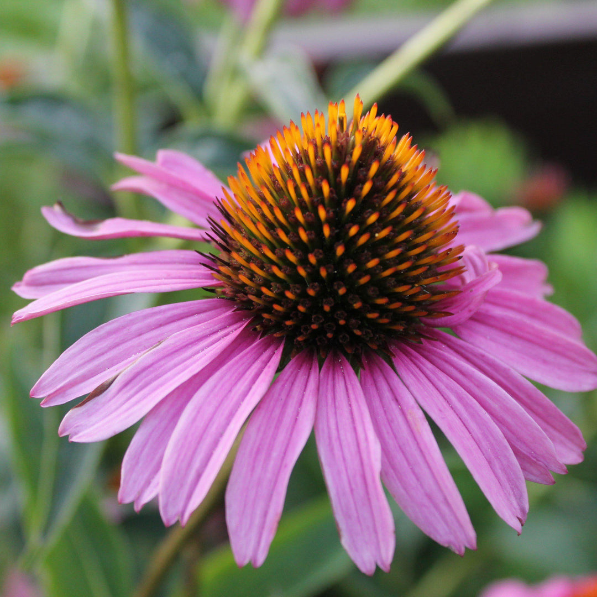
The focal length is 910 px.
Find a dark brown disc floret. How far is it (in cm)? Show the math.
Pixel: (336, 234)
Endpoints: (291, 123), (386, 349)
Apparent size = sqrt((386 - 291)^2 + (349 - 123)^2) = 245 px
True size ≈ 3.8 cm
Distance = focal length * true size / apparent size = 910 * 3.8 / 245 = 14.1 cm
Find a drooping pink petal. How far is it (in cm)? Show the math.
Pixel: (352, 467)
Endpoints: (330, 355), (373, 571)
Apparent size = sqrt((373 - 330)^2 + (571 - 355)^2) = 220 px
True size ≈ 2.9 cm
Distance = focal length * true size / apparent size = 910 * 2.9 / 220 = 12.0 cm
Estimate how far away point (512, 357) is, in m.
0.138
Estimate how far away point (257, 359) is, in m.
0.132
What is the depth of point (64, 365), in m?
0.127
